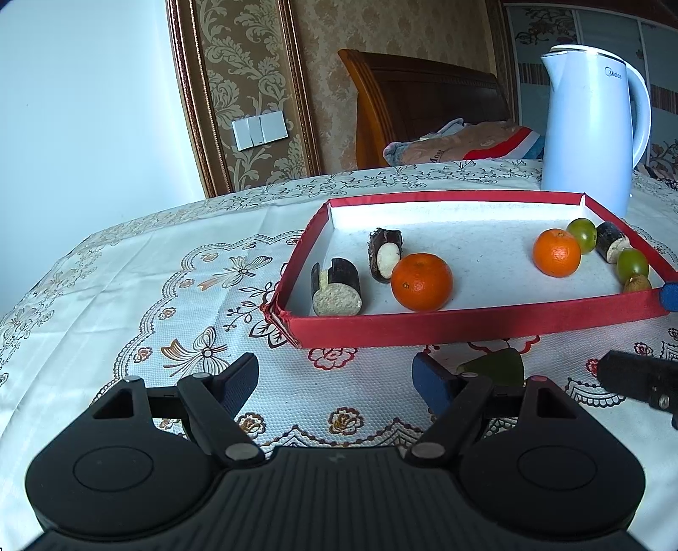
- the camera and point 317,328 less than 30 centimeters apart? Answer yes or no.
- yes
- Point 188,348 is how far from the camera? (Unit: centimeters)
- 21.6 centimeters
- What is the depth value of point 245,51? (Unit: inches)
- 27.9 inches
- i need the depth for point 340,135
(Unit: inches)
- 43.9 inches
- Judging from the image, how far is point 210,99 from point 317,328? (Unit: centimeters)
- 79.9 centimeters
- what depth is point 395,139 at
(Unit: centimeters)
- 111.2 centimeters
